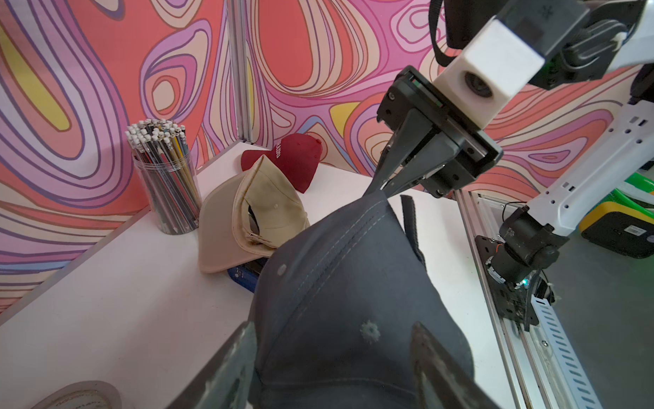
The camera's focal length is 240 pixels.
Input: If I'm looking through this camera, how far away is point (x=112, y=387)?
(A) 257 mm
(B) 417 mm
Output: (A) 257 mm
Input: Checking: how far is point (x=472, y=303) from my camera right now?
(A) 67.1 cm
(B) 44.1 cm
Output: (B) 44.1 cm
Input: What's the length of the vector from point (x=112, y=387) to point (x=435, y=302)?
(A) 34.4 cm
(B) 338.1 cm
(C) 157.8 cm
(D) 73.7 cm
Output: (A) 34.4 cm
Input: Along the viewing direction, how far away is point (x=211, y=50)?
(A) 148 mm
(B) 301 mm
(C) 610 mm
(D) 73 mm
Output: (C) 610 mm
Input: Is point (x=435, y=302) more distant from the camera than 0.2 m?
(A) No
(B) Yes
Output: (A) No
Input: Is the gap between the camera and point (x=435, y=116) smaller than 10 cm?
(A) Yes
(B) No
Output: (B) No
